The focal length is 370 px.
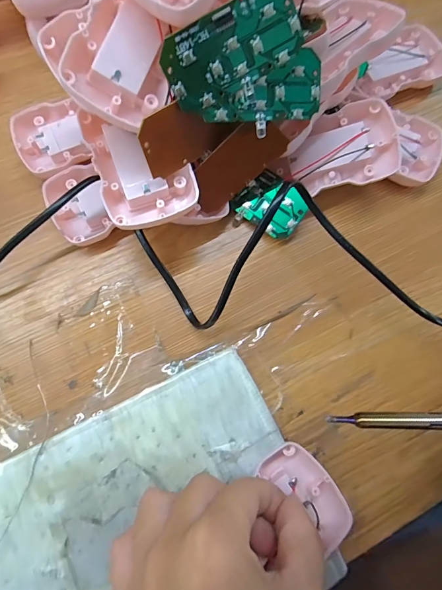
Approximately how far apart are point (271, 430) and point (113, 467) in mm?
96

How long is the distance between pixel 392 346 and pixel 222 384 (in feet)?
0.384

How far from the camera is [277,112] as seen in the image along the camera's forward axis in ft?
0.659

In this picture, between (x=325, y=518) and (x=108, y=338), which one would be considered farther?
(x=108, y=338)

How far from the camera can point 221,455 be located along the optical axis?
22.9 cm

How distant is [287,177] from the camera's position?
258 millimetres

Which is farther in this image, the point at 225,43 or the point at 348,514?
the point at 348,514

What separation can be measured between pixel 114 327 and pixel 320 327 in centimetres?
13.9

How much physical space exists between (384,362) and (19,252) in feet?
0.844

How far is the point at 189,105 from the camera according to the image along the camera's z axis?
18.5cm

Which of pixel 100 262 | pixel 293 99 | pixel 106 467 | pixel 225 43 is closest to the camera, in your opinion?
pixel 225 43

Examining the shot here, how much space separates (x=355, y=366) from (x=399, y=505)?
84mm

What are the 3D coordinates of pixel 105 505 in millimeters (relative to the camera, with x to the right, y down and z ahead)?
(-66, 118, 222)

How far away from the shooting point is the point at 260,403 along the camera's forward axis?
9.40 inches

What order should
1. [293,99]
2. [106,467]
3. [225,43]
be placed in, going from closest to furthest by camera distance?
[225,43]
[293,99]
[106,467]

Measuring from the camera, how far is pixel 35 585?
211 mm

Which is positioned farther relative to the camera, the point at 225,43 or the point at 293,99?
the point at 293,99

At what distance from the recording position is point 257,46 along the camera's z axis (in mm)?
177

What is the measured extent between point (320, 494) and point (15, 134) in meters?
0.304

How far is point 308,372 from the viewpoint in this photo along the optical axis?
0.817 feet

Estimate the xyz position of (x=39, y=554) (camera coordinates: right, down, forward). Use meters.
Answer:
(-0.099, 0.140, 0.215)

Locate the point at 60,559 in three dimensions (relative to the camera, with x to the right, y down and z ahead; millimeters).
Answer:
(-88, 143, 215)

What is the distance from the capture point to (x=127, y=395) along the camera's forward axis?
0.767 ft
